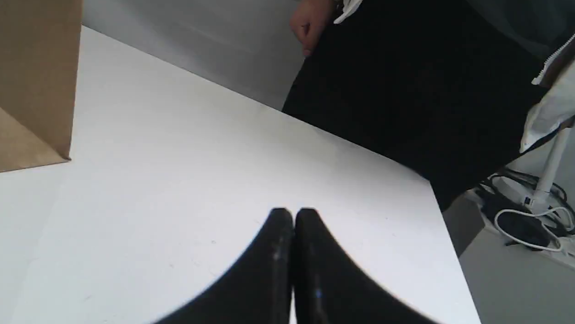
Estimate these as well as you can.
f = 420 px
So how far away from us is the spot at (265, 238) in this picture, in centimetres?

Close to 9.7 cm.

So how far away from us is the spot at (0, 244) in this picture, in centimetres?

Close to 30.8 cm.

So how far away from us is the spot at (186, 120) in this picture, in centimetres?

Close to 55.4 cm.

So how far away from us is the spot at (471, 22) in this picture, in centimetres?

Close to 56.9 cm.

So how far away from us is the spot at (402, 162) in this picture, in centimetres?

Close to 69.5 cm.

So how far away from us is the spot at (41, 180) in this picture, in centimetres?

Close to 37.3 cm.

